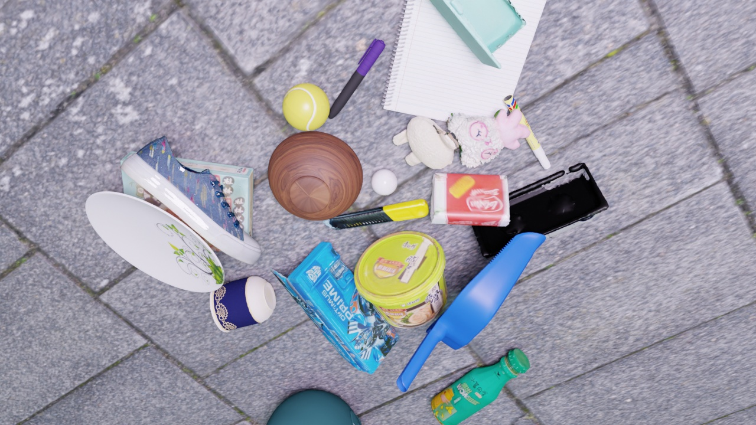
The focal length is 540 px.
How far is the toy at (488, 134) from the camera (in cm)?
76.6
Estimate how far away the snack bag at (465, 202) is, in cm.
81.1
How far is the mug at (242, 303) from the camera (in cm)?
94.3
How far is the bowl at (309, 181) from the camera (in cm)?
81.4
